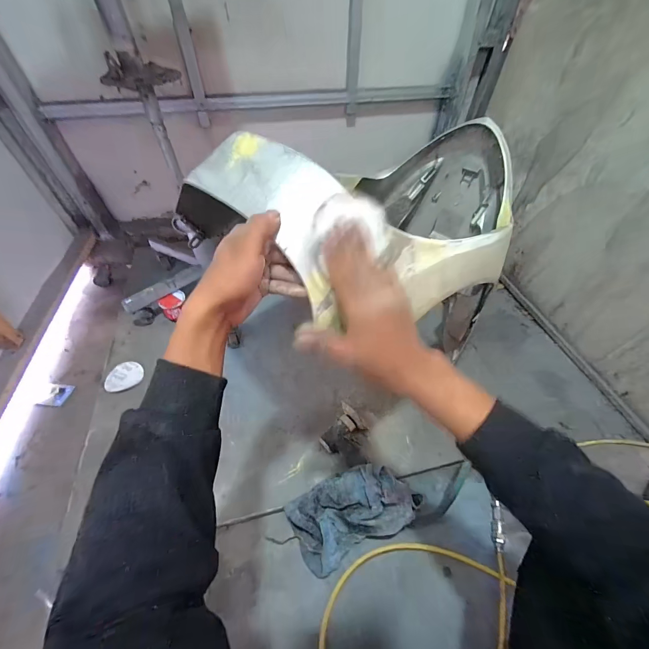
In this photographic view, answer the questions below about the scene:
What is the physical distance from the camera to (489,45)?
102.8 cm

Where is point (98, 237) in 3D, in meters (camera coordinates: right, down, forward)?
(-0.852, -0.330, 1.177)

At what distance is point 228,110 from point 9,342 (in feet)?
3.100

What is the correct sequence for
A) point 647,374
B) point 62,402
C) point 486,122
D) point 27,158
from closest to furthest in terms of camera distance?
1. point 486,122
2. point 647,374
3. point 62,402
4. point 27,158

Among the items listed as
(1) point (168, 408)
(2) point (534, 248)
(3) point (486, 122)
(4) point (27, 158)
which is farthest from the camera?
(4) point (27, 158)

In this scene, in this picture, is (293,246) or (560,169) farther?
(560,169)

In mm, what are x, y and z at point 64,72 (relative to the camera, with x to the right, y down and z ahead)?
(-777, -753, 931)

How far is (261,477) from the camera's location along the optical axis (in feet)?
2.202

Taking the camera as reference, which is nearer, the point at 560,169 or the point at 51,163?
the point at 560,169

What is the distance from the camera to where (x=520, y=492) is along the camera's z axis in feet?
0.993

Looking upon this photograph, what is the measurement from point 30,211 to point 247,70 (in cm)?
79.7

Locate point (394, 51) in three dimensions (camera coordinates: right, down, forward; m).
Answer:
(0.231, -0.902, 1.028)

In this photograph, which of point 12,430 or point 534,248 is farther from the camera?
point 534,248

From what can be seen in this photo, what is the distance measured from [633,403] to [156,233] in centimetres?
158.8

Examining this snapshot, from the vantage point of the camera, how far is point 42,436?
2.515 feet

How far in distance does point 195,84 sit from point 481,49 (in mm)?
943

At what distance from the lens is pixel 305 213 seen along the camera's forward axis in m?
0.309

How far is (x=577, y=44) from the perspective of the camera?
2.528ft

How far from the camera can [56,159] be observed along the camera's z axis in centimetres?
105.7

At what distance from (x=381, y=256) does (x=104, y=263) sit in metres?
1.225

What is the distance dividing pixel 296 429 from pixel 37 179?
1.211 metres

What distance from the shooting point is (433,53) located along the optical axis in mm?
1042

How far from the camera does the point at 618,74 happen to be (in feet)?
2.257
